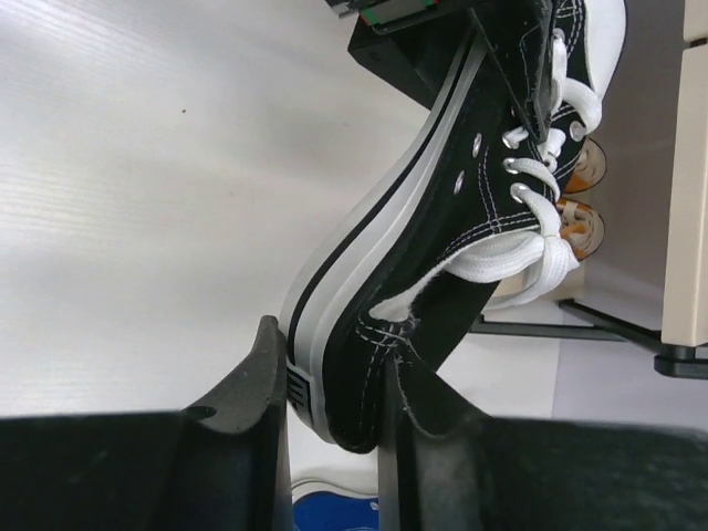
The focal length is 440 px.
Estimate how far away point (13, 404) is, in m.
0.275
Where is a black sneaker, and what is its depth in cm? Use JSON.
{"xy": [460, 218], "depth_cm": 14.0}
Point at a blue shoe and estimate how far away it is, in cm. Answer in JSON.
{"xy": [323, 508], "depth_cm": 36.6}
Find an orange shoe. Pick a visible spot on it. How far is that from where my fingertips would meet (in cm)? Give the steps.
Where the fingertips would meet: pixel (343, 328), depth: about 14.9 cm
Orange shoe: pixel (591, 166), depth: about 52.7 cm
Forward = object depth - fingertip depth = 52.7 - 14.9 = 37.8 cm
Right of the fingertips: about 29.5 cm
Down from the fingertips: about -14.6 cm
Total distance = sqrt(forward^2 + right^2 + down^2) = sqrt(37.8^2 + 29.5^2 + (-14.6)^2) = 50.1 cm
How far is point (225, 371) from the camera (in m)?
0.355
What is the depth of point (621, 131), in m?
0.592
